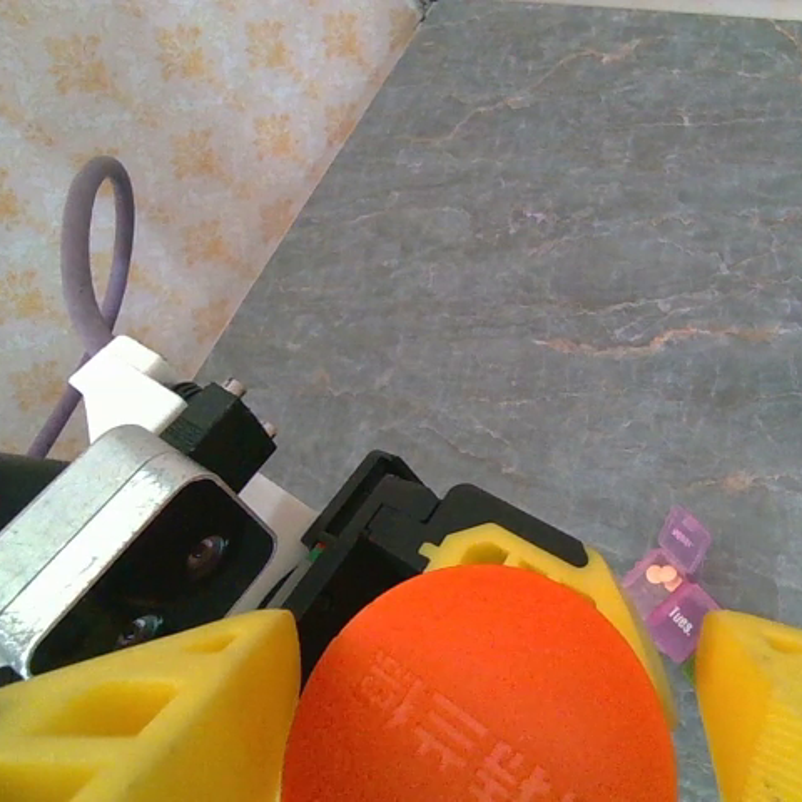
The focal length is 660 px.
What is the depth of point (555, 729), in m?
0.08
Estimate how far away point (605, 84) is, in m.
0.57
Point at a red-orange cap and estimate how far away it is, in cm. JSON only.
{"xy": [477, 685], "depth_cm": 8.2}
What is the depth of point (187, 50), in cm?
64.1
